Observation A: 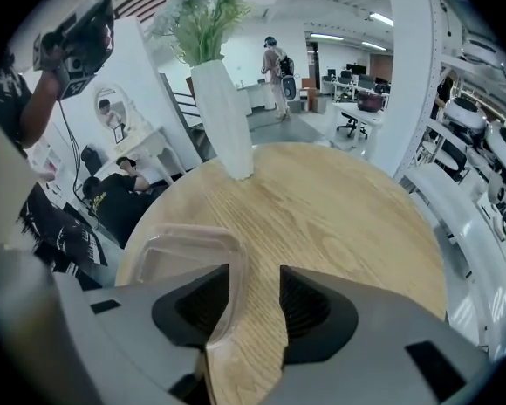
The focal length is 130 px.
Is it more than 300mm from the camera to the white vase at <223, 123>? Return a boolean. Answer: False
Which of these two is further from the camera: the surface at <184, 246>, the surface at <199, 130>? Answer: surface at <199, 130>
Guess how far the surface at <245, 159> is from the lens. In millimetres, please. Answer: 245
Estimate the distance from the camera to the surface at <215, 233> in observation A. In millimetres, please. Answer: 193
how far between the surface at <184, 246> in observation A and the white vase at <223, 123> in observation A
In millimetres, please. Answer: 209
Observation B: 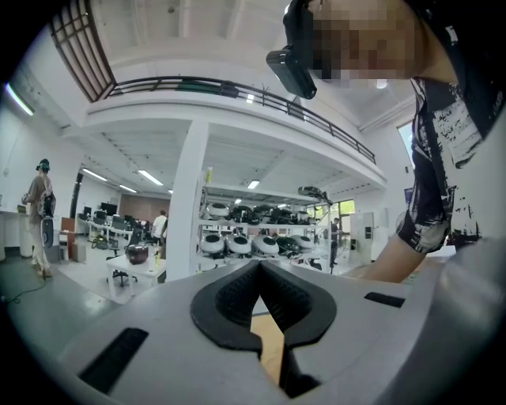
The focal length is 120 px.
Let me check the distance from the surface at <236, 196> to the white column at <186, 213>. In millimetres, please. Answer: 866
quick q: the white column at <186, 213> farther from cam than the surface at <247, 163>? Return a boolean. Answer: False
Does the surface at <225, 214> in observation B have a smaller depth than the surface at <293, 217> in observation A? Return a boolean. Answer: False
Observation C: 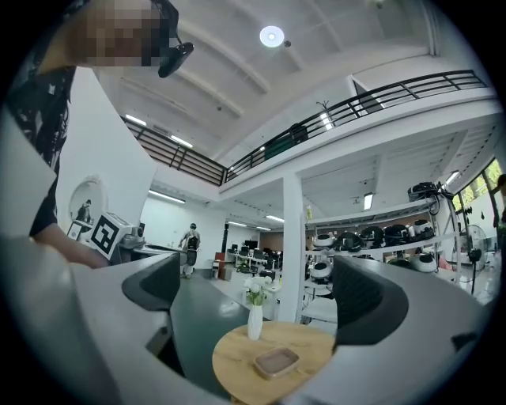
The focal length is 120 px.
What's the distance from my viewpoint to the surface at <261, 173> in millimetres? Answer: 2516
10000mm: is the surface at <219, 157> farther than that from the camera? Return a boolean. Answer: False
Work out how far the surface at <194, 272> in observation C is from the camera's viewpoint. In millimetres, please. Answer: 3634
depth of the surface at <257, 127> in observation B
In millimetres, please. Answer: 1524
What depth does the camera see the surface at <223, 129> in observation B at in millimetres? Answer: 1477
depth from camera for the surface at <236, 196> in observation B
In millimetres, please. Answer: 1876
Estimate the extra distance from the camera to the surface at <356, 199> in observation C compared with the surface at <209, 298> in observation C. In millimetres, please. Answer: 714
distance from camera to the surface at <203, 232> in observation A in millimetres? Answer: 198
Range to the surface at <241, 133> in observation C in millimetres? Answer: 4234
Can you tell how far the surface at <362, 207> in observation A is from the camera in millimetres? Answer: 174
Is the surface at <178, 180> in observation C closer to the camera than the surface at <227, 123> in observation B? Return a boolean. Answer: False
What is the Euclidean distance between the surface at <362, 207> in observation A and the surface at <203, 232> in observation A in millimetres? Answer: 257
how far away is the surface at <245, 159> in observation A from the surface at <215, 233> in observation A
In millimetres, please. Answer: 145
